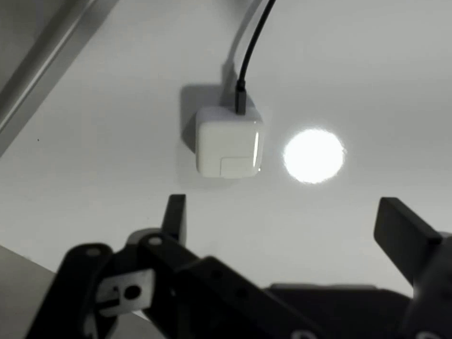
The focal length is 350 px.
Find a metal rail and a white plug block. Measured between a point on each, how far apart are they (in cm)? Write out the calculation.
Metal rail: pixel (24, 96), depth ≈ 24.3 cm
White plug block: pixel (229, 143), depth ≈ 23.7 cm
Gap in the image plane ≈ 14.6 cm
Depth gap = 24.3 − 23.7 = 0.6 cm
Distance = √(gap in the image plane² + depth gap²) = √(14.6² + 0.6²) = 14.6 cm
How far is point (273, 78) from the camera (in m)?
0.25
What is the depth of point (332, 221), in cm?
31.4
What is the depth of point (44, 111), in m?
0.25
